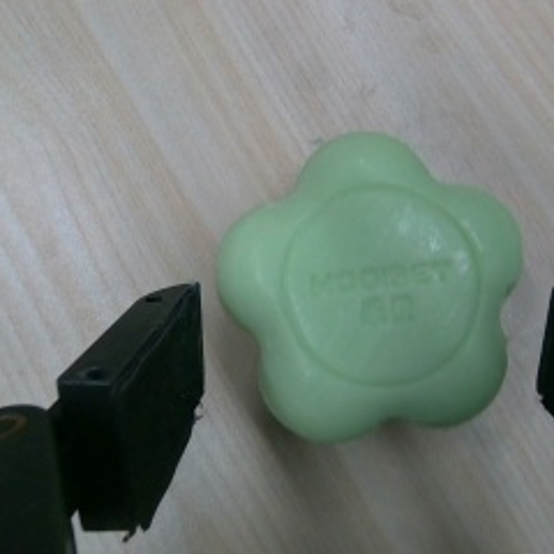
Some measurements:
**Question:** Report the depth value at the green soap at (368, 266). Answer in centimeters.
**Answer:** 9.6 centimeters

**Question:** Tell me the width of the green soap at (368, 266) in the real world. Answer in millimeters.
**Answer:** 58 millimeters

